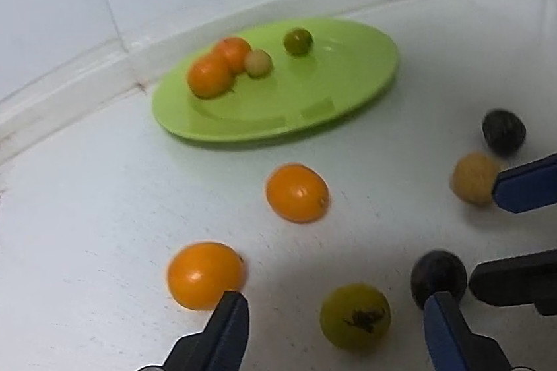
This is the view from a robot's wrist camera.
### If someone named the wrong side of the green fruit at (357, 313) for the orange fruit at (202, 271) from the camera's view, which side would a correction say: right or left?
left

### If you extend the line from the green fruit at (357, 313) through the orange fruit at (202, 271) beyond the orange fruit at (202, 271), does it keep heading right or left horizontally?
left

